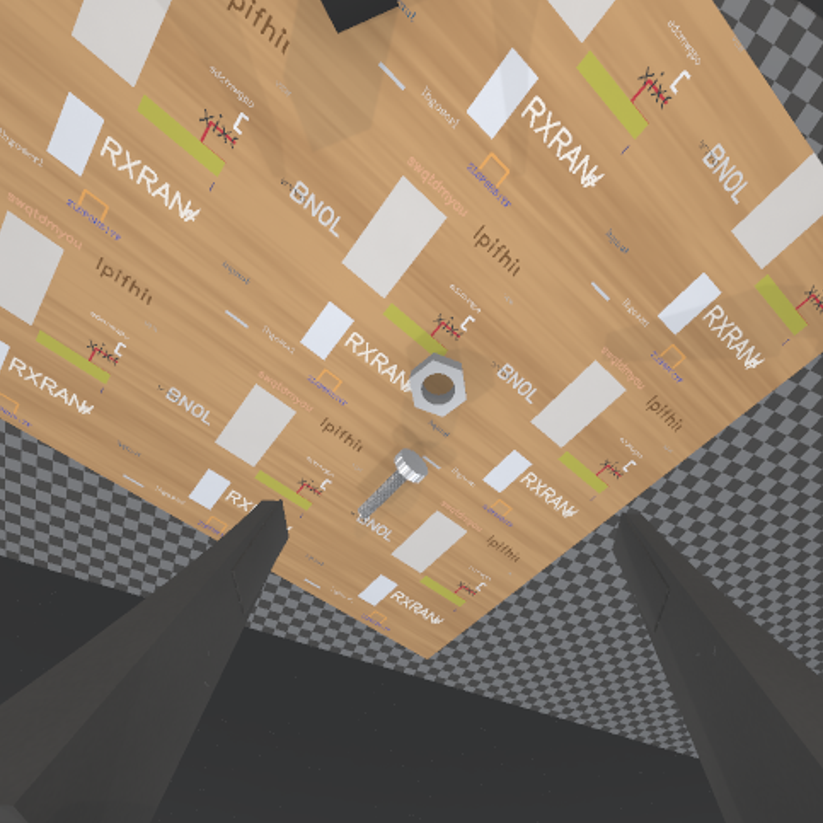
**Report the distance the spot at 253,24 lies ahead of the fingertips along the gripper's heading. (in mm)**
133 millimeters.

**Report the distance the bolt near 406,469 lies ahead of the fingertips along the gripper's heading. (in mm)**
110 millimeters.

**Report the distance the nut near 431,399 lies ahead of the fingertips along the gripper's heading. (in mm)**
123 millimeters.

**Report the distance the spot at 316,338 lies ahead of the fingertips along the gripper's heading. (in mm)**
132 millimeters.

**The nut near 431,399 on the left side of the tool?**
Yes.

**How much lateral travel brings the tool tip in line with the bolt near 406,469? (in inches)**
Left 1.2 inches.

